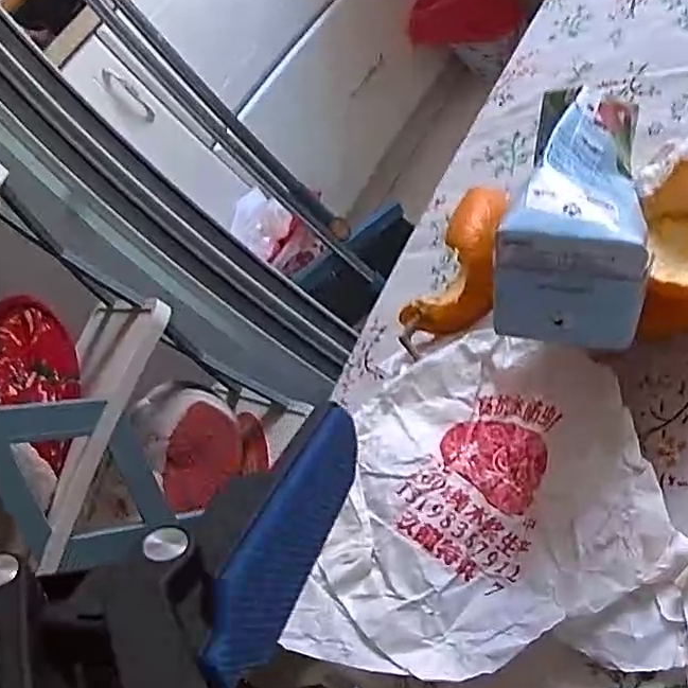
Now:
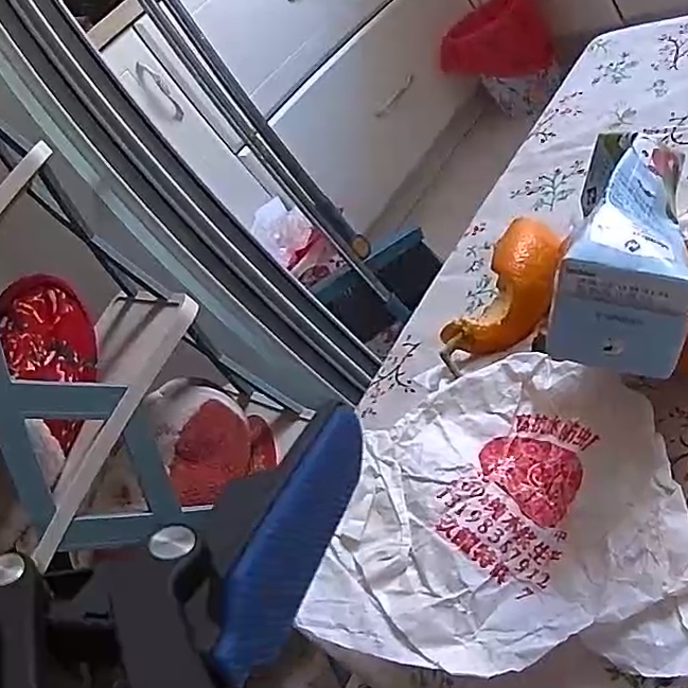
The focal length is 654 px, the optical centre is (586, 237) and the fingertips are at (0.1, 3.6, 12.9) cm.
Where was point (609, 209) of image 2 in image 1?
[548, 172]
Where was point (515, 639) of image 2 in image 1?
[486, 639]
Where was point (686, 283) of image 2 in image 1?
[633, 245]
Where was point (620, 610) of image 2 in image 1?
[593, 602]
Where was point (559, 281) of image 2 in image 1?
[496, 254]
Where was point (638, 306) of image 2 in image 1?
[584, 274]
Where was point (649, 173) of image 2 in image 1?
[596, 129]
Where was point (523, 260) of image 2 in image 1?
[476, 232]
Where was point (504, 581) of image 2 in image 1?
[472, 577]
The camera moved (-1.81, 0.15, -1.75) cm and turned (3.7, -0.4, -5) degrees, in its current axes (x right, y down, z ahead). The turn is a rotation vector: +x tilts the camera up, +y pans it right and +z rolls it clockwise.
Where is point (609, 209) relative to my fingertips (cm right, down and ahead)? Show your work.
Same point in image 1: (548, 172)
Lens distortion: small
With the camera's turn undone = (548, 172) rotated by (-3.7, 0.4, 5) degrees = (557, 212)
Disparity in x = 557 - 609 = -52 px
Pixels from centre = 557 - 586 = -29 px
Depth = (focal length * move right - pixels from centre * move ahead) / disparity = (654 * (-1.81) - (-29) * (-1.75)) / (-52) = (-1183.74 - 50.75) / (-52) = -1234.49 / (-52) = 23.7 cm
Right of the camera = (x - centre x) * depth / focal length = (609 - 586) * 23.7 / 654 = 0.8 cm
Down from the camera = (y - centre y) * depth / focal length = (209 - 237) * 23.7 / 654 = -1.0 cm
From the fingertips = (right, down, depth) - fingertips = (0.8, -1.0, 23.7) - (0.1, 3.6, 12.9) = (0.7, -4.6, 10.8) cm
Is that point where the fingertips would close? no
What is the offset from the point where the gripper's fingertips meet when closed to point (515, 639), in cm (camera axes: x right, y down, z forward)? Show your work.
Same point in image 1: (486, 639)
Lens distortion: too large to triangulate
Depth: about 18.2 cm
Right of the camera: about -2.3 cm
Down from the camera: about 13.1 cm
From the fingertips = (right, down, depth) - fingertips = (-2.3, 13.1, 18.2) - (0.1, 3.6, 12.9) = (-2.4, 9.5, 5.3) cm
Is that point where the fingertips would close? no
